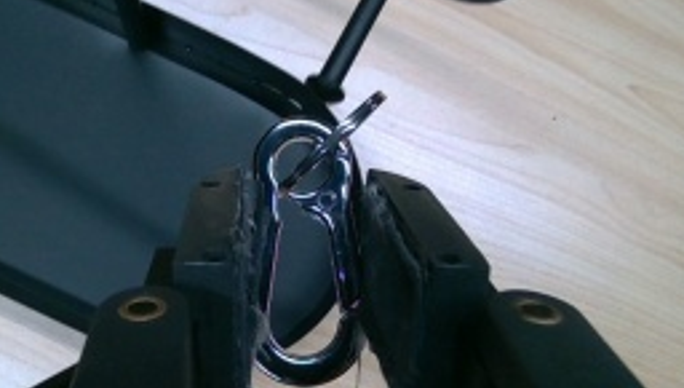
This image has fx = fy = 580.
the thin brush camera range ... no thin brush in view
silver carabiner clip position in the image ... (305, 266)
